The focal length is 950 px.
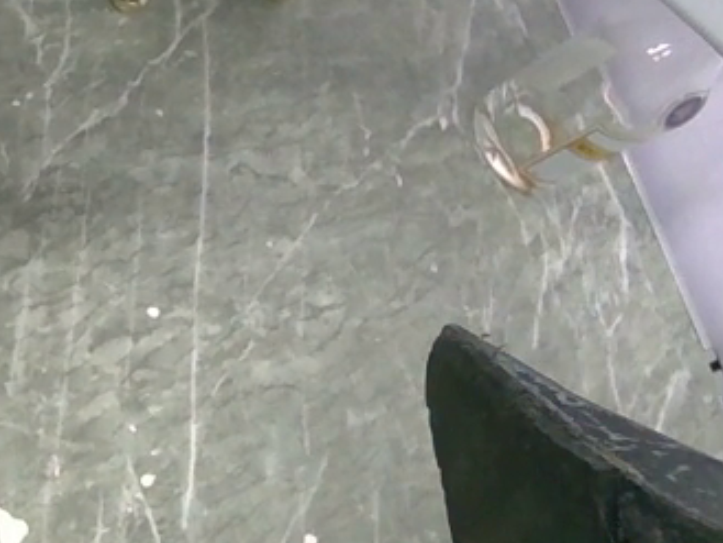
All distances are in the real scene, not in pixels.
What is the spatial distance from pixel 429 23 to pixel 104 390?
415 mm

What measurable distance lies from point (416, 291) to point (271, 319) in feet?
0.400

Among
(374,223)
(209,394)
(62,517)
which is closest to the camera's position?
(62,517)

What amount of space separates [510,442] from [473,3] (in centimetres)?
73.4

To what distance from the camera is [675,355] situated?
815 millimetres

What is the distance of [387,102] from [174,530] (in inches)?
13.87

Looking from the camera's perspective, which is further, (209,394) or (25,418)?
(209,394)

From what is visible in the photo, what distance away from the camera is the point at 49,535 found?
465 mm

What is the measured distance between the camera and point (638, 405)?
0.768 meters

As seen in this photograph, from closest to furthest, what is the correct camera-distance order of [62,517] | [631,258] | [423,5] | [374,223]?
[62,517], [374,223], [423,5], [631,258]

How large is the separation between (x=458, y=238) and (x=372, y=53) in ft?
0.496

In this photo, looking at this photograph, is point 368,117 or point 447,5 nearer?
point 368,117

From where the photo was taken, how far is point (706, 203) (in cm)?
87.7

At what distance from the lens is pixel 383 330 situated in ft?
2.089

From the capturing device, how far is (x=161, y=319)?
0.541 m

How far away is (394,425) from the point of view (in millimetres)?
619

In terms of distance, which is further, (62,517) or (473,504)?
(62,517)

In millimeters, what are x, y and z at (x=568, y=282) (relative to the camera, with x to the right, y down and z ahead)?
(153, 7, 763)

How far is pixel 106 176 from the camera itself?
546 mm

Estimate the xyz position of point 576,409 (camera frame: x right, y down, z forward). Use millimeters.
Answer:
(24, 16, 115)

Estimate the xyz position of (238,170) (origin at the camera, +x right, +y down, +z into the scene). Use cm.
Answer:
(-8.0, -6.5, 60.6)

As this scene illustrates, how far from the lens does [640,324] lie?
2.622 feet

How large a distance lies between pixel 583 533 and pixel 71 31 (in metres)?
0.533
